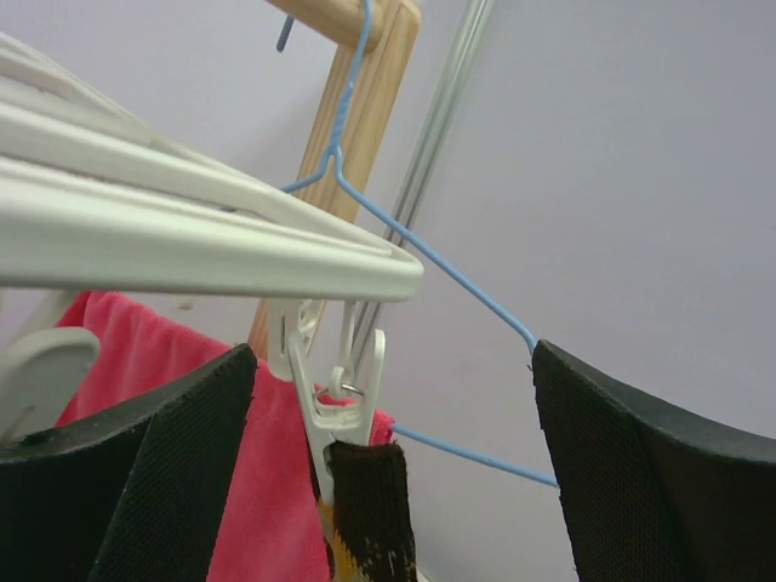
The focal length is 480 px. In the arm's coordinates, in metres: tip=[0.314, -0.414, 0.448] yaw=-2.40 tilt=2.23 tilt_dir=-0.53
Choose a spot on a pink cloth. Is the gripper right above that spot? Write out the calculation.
Pink cloth: pixel (270, 538)
Spot straight below the gripper: (389, 352)
Error right in the picture ≈ -0.019 m
Error up in the picture ≈ 0.100 m, after correcting for the viewing angle (in raw pixels, the point is below the landing spot)
Picture right, in the arm's axes = (cos(yaw), sin(yaw)) = (cos(-2.40), sin(-2.40)) = (-0.737, -0.675)
Picture up, in the arm's axes = (-sin(yaw), cos(yaw)) = (0.675, -0.737)
Move = error right * picture right + error up * picture up = -0.019 * (-0.737, -0.675) + 0.100 * (0.675, -0.737) = (0.082, -0.061) m
New position = tip + move = (0.314, -0.414) + (0.082, -0.061) = (0.396, -0.475) m
Distance to move = sqrt(0.082^2 + (-0.061)^2) = 0.102 m
Lined up (within 0.02 m)? 0.102 >= 0.02, so no
